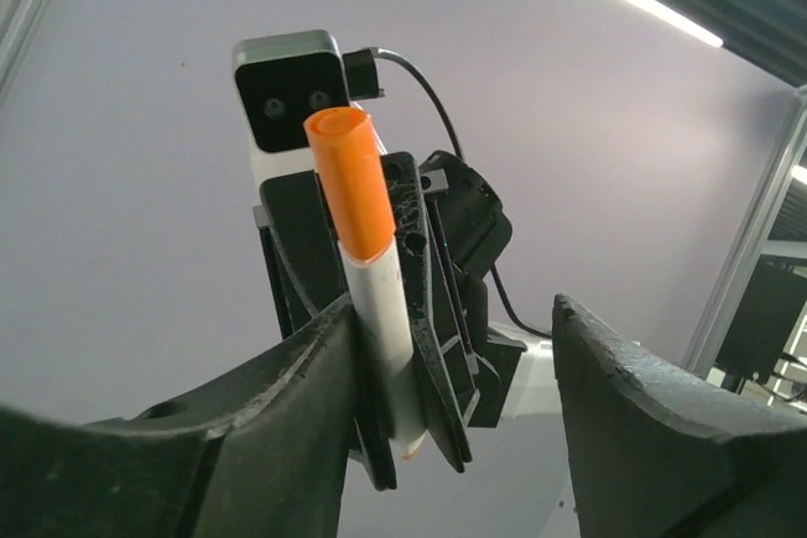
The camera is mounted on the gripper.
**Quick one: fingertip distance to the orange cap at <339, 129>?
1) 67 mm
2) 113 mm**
1

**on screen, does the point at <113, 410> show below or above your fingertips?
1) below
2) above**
1

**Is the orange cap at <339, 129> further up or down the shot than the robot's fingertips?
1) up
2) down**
1

